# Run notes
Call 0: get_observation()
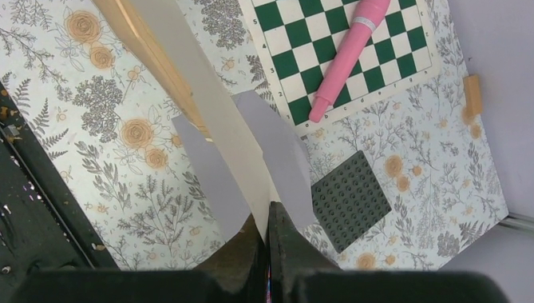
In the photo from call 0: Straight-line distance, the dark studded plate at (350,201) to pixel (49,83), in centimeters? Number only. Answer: 47.2
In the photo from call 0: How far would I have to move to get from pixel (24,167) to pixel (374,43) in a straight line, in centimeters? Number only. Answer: 55.1
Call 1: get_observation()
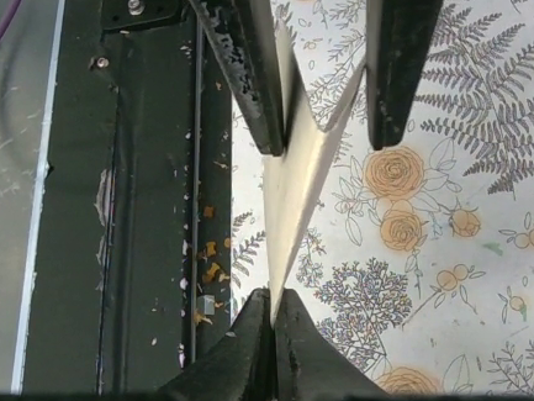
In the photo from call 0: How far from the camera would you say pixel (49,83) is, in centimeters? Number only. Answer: 43.2
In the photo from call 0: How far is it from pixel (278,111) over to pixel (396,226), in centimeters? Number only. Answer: 31.5
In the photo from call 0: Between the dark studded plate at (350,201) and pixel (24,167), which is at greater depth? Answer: dark studded plate at (350,201)
